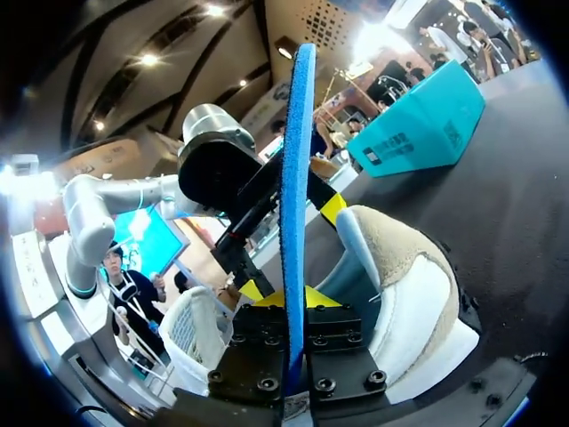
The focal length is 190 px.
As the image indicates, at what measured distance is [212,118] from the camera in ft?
0.783

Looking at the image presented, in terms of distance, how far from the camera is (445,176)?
230 millimetres

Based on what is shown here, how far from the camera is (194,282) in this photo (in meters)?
1.296

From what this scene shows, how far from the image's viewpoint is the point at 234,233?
192 mm

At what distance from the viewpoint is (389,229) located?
0.272ft

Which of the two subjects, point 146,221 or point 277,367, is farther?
point 146,221

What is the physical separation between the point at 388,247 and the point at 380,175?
1.629 ft

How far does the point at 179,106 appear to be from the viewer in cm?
414.2

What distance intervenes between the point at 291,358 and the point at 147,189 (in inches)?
24.67

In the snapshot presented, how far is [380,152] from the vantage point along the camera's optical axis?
0.418m

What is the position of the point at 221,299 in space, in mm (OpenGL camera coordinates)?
(-772, -822, -1674)

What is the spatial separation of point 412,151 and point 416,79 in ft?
21.011

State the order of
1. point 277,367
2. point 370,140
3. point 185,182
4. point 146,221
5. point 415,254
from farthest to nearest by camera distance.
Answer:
point 146,221, point 370,140, point 185,182, point 415,254, point 277,367

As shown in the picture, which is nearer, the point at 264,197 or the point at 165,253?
the point at 264,197

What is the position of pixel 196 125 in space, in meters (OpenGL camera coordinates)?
(-0.158, 0.146, -0.237)

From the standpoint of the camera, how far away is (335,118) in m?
5.774

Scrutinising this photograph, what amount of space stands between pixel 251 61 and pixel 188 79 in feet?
7.000

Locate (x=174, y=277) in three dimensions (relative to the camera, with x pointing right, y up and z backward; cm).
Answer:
(-141.1, -67.1, -174.1)

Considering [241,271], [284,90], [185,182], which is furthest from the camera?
[284,90]

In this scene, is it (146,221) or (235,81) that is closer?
(146,221)

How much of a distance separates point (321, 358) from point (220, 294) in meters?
1.966

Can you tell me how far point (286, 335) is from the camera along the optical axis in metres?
0.071

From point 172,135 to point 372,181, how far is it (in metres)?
6.706
